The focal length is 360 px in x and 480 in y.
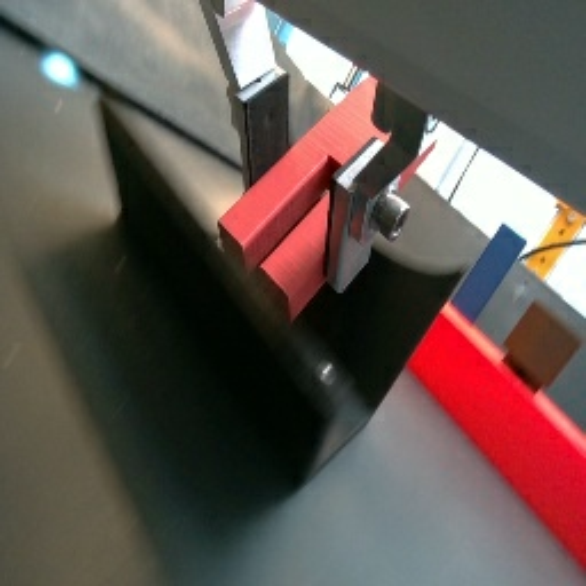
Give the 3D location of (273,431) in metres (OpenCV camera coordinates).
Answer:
(-0.004, 0.033, 0.114)

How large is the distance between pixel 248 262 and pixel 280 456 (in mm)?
54

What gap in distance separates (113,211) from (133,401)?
3.64 inches

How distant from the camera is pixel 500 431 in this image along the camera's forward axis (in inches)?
11.01

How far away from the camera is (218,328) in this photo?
0.114 m

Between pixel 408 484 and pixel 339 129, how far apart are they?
12.6 cm

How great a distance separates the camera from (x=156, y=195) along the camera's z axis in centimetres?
11.5

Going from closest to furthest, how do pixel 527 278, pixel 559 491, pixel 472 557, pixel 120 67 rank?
pixel 472 557, pixel 559 491, pixel 120 67, pixel 527 278

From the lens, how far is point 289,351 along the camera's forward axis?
0.292ft

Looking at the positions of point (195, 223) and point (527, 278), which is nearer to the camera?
point (195, 223)

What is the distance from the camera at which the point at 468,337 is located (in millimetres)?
295

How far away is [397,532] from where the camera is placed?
0.440 ft

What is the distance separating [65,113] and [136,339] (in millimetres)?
153

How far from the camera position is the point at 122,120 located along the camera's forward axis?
12.4 cm

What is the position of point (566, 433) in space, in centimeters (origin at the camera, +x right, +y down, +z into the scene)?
(20.5, 7.7, 25.9)

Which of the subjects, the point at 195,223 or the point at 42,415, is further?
the point at 195,223

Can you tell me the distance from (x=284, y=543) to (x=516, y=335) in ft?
0.939

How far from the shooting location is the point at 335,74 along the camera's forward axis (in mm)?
2939

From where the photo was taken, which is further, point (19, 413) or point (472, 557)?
point (472, 557)

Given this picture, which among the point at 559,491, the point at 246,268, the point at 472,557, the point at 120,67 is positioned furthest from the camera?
the point at 120,67

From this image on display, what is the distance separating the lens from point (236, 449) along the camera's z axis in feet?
0.360

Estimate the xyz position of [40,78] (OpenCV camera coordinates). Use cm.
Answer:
(-15.2, -9.9, 21.8)

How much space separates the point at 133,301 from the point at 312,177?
0.077m
